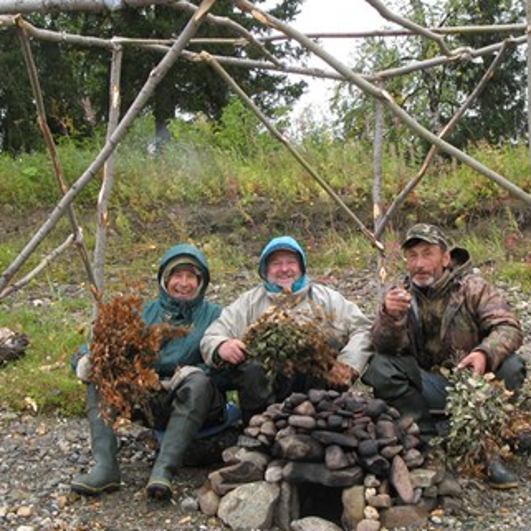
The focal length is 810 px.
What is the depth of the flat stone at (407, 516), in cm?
414.1
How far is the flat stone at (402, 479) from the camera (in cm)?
425.6
